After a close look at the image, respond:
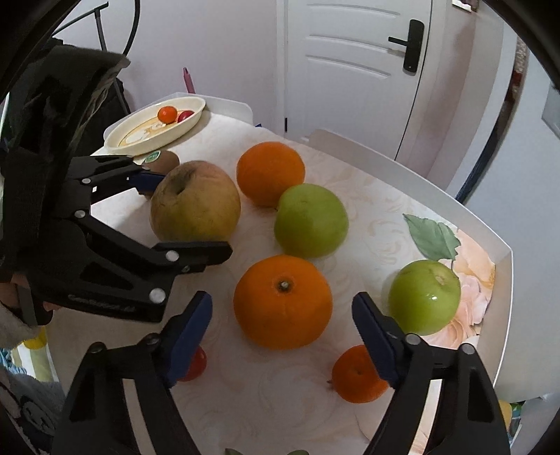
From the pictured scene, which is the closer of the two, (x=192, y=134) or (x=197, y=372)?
(x=197, y=372)

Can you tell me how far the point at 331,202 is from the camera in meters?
0.133

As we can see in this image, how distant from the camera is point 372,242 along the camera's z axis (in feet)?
0.551

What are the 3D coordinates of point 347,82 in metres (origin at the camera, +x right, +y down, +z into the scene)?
(0.337, -0.776, 0.826)

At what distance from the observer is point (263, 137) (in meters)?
0.261

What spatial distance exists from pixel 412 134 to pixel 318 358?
106.2 cm

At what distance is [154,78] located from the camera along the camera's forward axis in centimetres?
57.0

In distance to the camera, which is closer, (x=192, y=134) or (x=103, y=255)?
(x=103, y=255)

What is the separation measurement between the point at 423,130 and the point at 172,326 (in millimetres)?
1095

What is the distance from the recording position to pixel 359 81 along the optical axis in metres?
0.780

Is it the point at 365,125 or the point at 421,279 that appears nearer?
the point at 421,279

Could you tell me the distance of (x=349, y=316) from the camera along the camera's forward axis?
0.133 metres

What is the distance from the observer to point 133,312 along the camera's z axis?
0.069 m

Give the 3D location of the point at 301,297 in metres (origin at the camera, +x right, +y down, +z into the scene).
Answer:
(0.010, 0.028, 0.100)

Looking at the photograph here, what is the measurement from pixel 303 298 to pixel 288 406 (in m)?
0.072

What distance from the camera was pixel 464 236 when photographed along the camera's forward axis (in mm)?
157

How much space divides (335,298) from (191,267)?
9.5cm

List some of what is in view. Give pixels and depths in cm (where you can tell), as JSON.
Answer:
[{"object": "small mandarin", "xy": [354, 379], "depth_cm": 8.8}, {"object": "red tomato", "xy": [195, 366], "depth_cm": 10.1}, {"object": "floral cloth", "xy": [468, 265]}]
